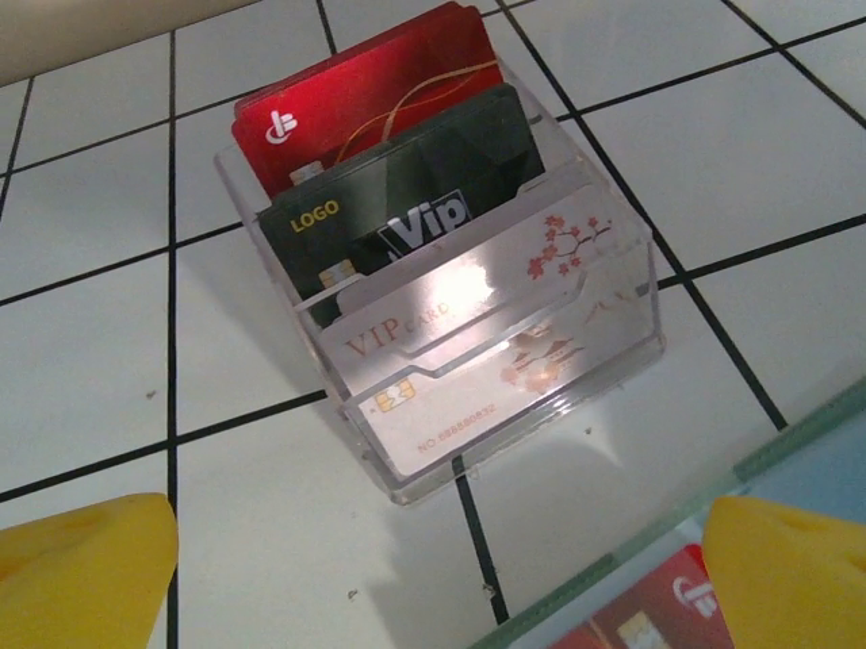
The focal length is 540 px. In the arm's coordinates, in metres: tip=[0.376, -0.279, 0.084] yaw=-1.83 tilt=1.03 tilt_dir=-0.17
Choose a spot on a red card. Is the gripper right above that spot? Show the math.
Red card: pixel (326, 115)
Spot straight below the gripper: (474, 578)
Error right in the picture ≈ -0.036 m
Error up in the picture ≈ 0.127 m
Picture right, in the arm's axes = (cos(yaw), sin(yaw)) = (cos(-1.83), sin(-1.83)) = (-0.256, -0.967)
Picture up, in the arm's axes = (-sin(yaw), cos(yaw)) = (0.967, -0.256)
Move = error right × picture right + error up × picture up = -0.036 × (-0.256, -0.967) + 0.127 × (0.967, -0.256) = (0.132, 0.002) m
New position = tip + move = (0.376, -0.279) + (0.132, 0.002) = (0.508, -0.277) m
Length of the move = √(0.132² + 0.002²) = 0.132 m
Lined up (within 0.02 m)? 0.132 ≥ 0.02, so no
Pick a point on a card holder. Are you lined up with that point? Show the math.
Card holder: pixel (458, 348)
Spot straight below the gripper: (474, 578)
Error right in the picture ≈ 0.000 m
Error up in the picture ≈ 0.058 m
Picture right, in the arm's axes = (cos(yaw), sin(yaw)) = (cos(-1.83), sin(-1.83)) = (-0.256, -0.967)
Picture up, in the arm's axes = (-sin(yaw), cos(yaw)) = (0.967, -0.256)
Move = error right × picture right + error up × picture up = 0.000 × (-0.256, -0.967) + 0.058 × (0.967, -0.256) = (0.056, -0.015) m
New position = tip + move = (0.376, -0.279) + (0.056, -0.015) = (0.432, -0.294) m
Length of the move = √(0.056² + (-0.015)²) = 0.058 m
Lined up (within 0.02 m)? 0.058 ≥ 0.02, so no
